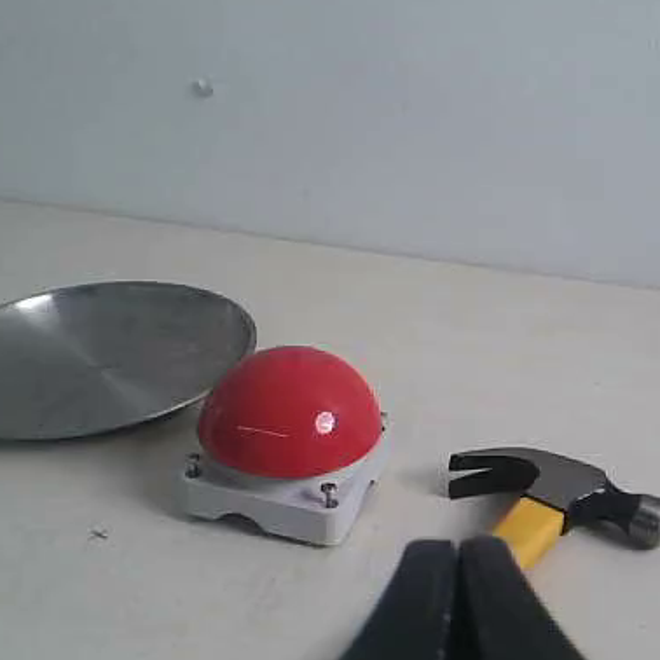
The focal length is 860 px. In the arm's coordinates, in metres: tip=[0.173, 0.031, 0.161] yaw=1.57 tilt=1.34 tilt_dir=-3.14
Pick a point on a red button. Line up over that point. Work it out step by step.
Red button: pixel (288, 414)
Going straight down, the gripper lands: below the image
Offset right in the image ≈ -0.073 m
Offset up in the image ≈ 0.248 m
Image right, in the arm's axes = (cos(yaw), sin(yaw)) = (cos(1.57), sin(1.57)) = (0.001, 1.000)
Image up, in the arm's axes = (-sin(yaw), cos(yaw)) = (-1.000, 0.001)
Move = offset right × image right + offset up × image up = -0.073 × (0.001, 1.000) + 0.248 × (-1.000, 0.001) = (-0.248, -0.073) m
Target = tip + move = (0.173, 0.031) + (-0.248, -0.073) = (-0.075, -0.042) m
Length of the move = √((-0.248)² + (-0.073)²) = 0.259 m
Lined up to begin with (within 0.02 m)? 0.259 ≥ 0.02, so no
